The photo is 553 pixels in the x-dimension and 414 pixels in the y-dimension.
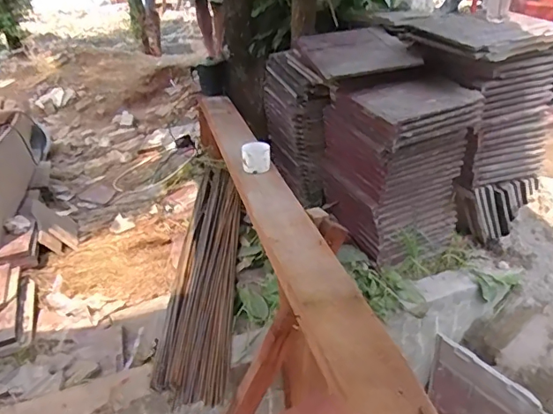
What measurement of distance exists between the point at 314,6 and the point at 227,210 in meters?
0.913

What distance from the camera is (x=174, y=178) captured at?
2.464 metres

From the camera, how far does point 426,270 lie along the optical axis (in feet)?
5.422

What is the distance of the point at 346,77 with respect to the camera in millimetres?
1546

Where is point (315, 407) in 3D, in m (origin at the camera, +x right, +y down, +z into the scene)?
(0.039, 0.202, 0.498)

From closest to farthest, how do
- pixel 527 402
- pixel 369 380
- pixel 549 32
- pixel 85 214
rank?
1. pixel 369 380
2. pixel 527 402
3. pixel 549 32
4. pixel 85 214

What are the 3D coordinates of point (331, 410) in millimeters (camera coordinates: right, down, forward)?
(55, 203, 494)

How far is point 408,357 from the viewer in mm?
1642

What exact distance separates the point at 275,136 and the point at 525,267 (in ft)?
3.686

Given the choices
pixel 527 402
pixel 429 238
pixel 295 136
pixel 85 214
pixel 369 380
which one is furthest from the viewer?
pixel 85 214

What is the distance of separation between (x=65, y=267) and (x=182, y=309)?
2.007ft

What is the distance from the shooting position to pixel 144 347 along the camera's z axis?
145.0 centimetres

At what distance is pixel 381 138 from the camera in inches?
58.06

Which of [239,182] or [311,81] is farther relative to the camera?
[311,81]

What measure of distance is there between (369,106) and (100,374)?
1117 millimetres

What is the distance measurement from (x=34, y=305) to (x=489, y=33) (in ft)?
5.547

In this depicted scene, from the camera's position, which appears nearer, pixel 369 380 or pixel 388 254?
pixel 369 380

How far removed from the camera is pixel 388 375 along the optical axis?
737mm

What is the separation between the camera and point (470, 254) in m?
1.702

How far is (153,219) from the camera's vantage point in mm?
2161

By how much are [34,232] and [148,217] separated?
1.487 ft

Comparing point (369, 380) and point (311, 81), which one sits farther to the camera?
point (311, 81)

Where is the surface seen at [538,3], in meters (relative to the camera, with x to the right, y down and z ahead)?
(1.085, -0.846, 2.015)
